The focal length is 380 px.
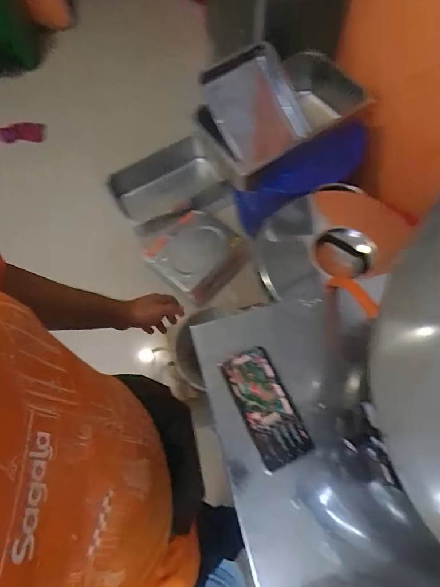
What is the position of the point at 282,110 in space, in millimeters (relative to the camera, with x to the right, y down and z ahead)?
(240, -699, 1434)

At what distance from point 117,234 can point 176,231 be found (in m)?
0.260

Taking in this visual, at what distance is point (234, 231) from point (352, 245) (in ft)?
2.317

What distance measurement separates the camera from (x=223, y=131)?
1246 millimetres

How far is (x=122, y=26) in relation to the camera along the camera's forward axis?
1.343 meters

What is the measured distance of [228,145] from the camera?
126.5 centimetres

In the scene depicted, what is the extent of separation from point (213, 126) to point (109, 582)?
1256 millimetres

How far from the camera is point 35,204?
1742 mm

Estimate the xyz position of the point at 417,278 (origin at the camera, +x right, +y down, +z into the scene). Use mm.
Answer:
(215, -17, 410)

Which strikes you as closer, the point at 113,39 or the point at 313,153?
the point at 313,153

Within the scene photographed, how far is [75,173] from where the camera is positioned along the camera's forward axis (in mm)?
1860

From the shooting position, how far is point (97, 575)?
0.285m

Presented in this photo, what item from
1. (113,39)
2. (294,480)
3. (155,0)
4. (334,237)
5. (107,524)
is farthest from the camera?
(113,39)

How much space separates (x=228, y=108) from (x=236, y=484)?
1.241 m

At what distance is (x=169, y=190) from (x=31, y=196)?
0.643 metres

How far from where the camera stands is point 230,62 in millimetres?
1104

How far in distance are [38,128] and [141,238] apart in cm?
110.5

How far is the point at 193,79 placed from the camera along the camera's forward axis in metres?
1.211

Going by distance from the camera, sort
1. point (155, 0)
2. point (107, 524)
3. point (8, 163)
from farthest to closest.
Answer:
point (8, 163) > point (155, 0) > point (107, 524)

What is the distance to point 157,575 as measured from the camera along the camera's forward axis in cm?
47.6

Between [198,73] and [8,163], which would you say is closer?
[198,73]

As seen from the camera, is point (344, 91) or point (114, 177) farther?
point (114, 177)

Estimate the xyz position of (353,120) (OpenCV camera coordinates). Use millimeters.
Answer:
(373, -483, 1046)
